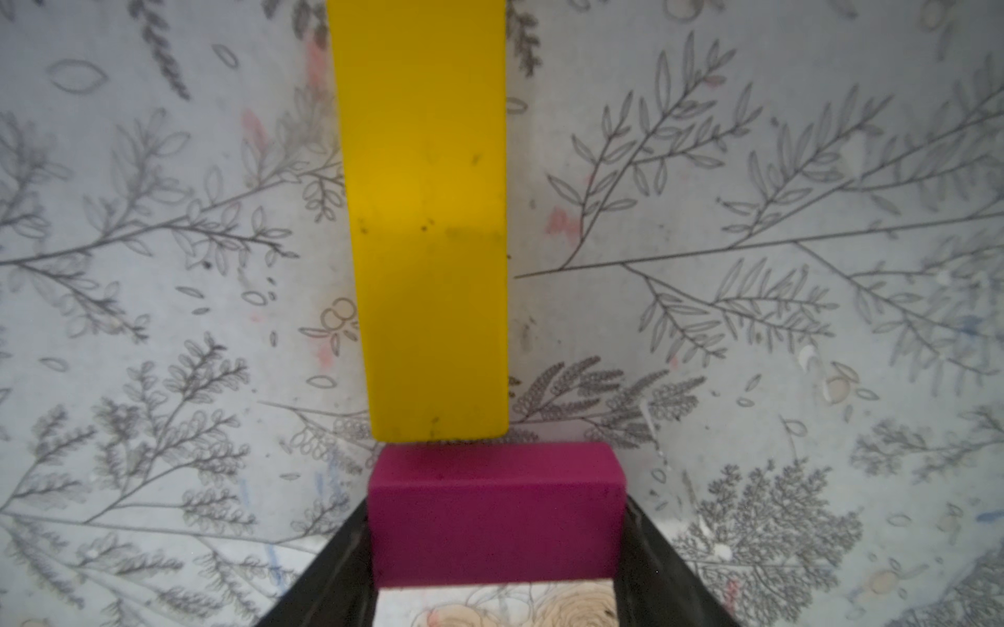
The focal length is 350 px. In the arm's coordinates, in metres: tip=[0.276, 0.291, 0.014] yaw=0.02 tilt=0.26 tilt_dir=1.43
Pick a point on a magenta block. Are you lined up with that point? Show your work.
Magenta block: pixel (494, 489)
Going straight down, the gripper lands at: (499, 513)
Error right in the picture ≈ -0.002 m
Error up in the picture ≈ 0.015 m
Picture right, in the arm's axes = (cos(yaw), sin(yaw)) = (cos(0.02), sin(0.02)) = (1.000, 0.020)
Picture up, in the arm's axes = (-sin(yaw), cos(yaw)) = (-0.020, 1.000)
Move = error right · picture right + error up · picture up = -0.002 · (1.000, 0.020) + 0.015 · (-0.020, 1.000) = (-0.002, 0.015) m
Target = tip + move = (0.276, 0.291) + (-0.002, 0.015) = (0.274, 0.306) m
Length of the move = √((-0.002)² + 0.015²) = 0.015 m
Lined up (within 0.02 m)? 0.015 < 0.02, so yes
